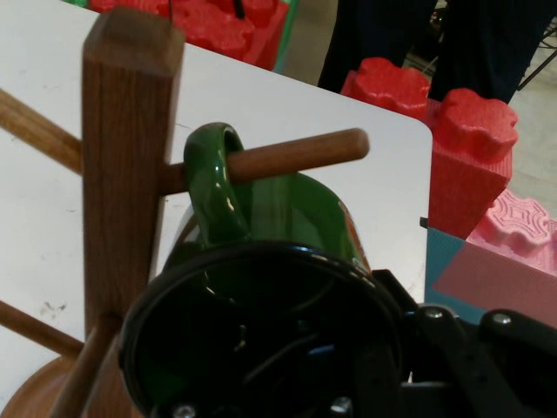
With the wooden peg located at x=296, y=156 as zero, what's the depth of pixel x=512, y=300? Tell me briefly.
by 33.2 inches
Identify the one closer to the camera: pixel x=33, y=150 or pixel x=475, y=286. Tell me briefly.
Looks like pixel x=33, y=150.
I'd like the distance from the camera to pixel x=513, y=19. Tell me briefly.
Depth: 36.3 inches.
